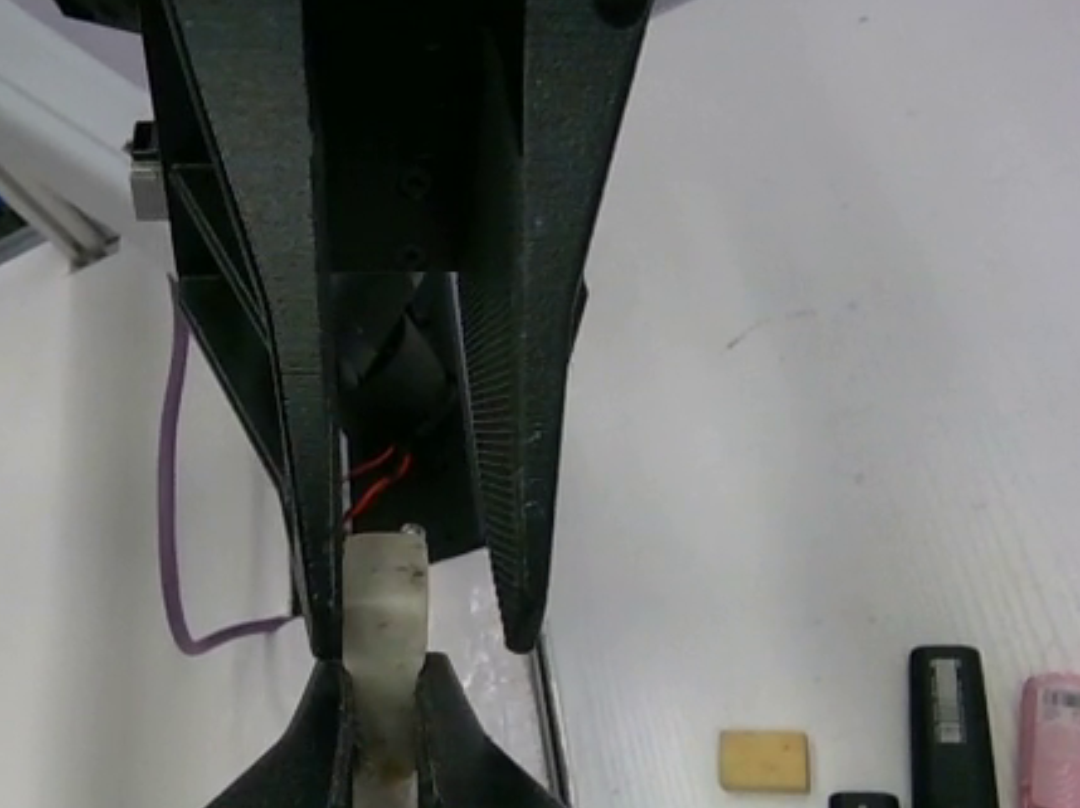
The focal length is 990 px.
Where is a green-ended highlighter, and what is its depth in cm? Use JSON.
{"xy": [950, 733], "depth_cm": 35.0}
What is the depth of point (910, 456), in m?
0.416
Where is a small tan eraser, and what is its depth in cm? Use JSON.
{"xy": [766, 763], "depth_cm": 37.6}
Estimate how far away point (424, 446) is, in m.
0.516
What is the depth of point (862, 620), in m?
0.396
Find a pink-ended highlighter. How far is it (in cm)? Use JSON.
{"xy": [1068, 713], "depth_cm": 33.7}
